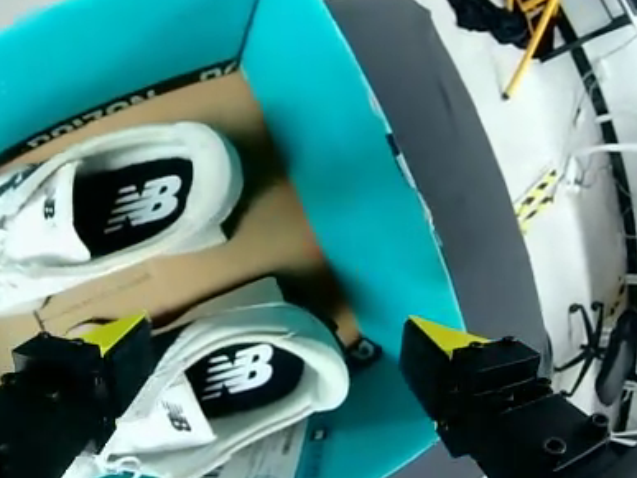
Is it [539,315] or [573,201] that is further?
[573,201]

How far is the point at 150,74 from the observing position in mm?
207

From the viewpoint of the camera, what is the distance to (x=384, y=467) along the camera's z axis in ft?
0.52

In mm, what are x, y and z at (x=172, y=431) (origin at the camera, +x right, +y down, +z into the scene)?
(-85, 121, 178)

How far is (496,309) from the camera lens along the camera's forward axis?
1.277 feet

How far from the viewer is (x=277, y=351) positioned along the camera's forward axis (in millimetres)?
237

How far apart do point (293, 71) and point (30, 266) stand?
19.1 centimetres

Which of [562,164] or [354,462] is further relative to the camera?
[562,164]

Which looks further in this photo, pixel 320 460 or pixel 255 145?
pixel 255 145

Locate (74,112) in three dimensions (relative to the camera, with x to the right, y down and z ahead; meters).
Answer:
(-0.178, -0.089, 0.198)

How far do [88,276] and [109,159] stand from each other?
0.265ft

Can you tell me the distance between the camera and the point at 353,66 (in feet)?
0.48

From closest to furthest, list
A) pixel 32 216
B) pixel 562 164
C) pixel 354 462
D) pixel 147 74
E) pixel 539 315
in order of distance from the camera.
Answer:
1. pixel 32 216
2. pixel 354 462
3. pixel 147 74
4. pixel 539 315
5. pixel 562 164

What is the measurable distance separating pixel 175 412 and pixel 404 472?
322 mm

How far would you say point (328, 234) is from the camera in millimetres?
270

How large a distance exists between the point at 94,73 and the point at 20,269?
12.8 cm

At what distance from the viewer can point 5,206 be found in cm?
13.7

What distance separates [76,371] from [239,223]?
0.22 m

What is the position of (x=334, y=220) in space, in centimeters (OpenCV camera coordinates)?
(1.2, -1.3, 24.7)

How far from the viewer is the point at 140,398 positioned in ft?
0.53

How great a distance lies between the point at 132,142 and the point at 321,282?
19.0 centimetres

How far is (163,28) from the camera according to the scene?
0.527 ft

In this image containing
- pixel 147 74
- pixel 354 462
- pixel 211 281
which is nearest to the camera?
pixel 354 462
